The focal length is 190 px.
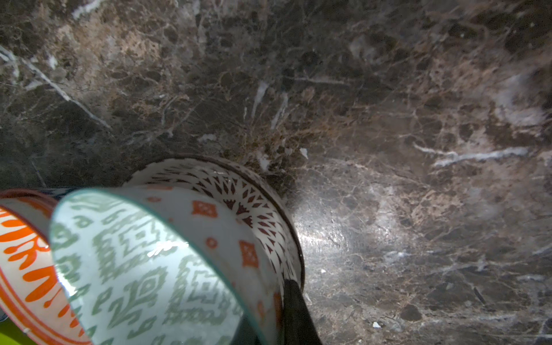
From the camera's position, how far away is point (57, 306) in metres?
0.161

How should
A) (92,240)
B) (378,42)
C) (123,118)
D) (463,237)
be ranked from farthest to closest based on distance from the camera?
(123,118), (463,237), (378,42), (92,240)

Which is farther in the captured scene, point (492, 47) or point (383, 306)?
point (383, 306)

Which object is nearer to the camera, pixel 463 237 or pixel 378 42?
pixel 378 42

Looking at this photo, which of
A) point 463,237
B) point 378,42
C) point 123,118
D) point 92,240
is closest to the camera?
point 92,240

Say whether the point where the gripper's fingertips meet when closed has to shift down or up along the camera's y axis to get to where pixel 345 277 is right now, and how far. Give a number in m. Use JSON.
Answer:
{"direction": "down", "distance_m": 0.028}

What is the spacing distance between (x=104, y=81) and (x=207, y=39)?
0.092 meters

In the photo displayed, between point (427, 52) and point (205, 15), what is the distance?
137mm

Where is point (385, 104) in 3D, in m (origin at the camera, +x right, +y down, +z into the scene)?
(0.070, -0.042, 0.122)

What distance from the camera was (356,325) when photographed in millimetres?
176

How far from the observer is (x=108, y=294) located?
0.104m

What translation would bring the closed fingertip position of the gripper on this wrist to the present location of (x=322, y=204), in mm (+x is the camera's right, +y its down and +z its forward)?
(37, -31, 53)

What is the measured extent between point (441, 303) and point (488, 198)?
0.282 feet

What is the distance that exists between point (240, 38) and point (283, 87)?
0.131ft

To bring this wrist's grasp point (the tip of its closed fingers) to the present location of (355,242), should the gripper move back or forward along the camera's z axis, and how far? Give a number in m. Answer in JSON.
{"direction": "forward", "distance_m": 0.057}

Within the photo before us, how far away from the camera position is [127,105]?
154 mm

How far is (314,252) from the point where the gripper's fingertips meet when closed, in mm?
75

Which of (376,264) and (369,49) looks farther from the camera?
(376,264)

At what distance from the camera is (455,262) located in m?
0.143

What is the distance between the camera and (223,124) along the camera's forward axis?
0.473 feet

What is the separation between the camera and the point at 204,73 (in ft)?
0.446

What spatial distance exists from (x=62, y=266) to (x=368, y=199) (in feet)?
0.591

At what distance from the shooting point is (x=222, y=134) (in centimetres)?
14.7

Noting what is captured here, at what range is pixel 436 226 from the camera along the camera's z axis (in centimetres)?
13.8

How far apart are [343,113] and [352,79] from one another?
1.9 cm

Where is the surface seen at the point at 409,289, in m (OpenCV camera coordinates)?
(0.110, 0.084, 0.156)

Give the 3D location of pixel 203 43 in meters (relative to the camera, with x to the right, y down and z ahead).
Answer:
(-0.047, -0.084, 0.130)
